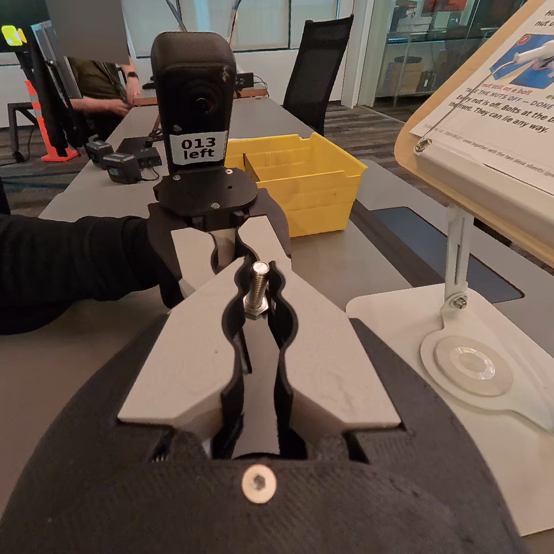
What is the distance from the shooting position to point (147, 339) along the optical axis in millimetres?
82

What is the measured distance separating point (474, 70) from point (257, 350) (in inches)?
12.33

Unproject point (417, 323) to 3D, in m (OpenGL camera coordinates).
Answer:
(0.151, -0.053, -0.321)

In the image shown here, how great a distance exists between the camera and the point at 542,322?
1.082 feet

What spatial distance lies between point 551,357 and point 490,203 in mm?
209

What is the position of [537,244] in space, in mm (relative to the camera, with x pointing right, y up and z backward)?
(139, 16, -164)

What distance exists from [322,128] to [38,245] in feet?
4.744

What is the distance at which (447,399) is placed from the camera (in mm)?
252

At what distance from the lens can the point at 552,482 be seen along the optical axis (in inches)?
8.10

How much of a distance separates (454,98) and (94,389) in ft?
1.062

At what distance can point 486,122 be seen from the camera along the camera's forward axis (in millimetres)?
220

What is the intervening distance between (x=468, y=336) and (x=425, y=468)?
29.8 cm

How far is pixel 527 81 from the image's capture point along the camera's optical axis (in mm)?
216

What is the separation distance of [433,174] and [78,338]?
0.382 m

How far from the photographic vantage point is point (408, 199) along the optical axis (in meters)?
0.576

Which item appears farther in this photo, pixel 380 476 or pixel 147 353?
pixel 147 353

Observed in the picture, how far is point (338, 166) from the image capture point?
1.594 feet

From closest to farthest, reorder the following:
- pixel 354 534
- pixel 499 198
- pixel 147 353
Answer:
pixel 354 534 → pixel 147 353 → pixel 499 198

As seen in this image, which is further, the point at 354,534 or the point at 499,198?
the point at 499,198

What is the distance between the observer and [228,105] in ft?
0.586

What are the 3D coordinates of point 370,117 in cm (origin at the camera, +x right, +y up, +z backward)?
(130.1, 227.4, -430.4)

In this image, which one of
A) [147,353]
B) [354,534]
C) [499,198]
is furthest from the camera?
[499,198]
